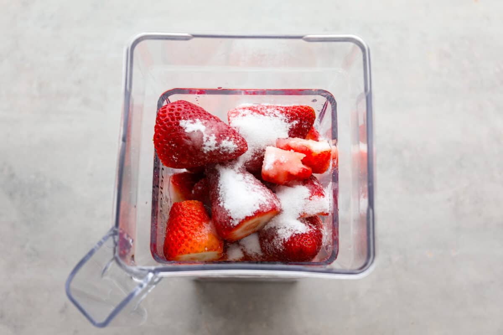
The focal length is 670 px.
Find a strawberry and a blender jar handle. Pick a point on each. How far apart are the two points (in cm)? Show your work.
Strawberry: at (193, 137), depth ≈ 41.9 cm
Blender jar handle: at (108, 287), depth ≈ 41.6 cm
Difference in the image plane ≈ 10.7 cm
Depth difference = 41.9 − 41.6 = 0.3 cm
Distance = √(difference in the image plane² + depth difference²) = √(10.7² + 0.3²) = 10.7 cm
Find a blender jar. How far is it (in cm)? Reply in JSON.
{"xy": [219, 93], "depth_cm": 47.9}
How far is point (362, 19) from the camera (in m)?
0.594
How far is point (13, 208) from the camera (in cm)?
56.2
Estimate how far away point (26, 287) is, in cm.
54.9
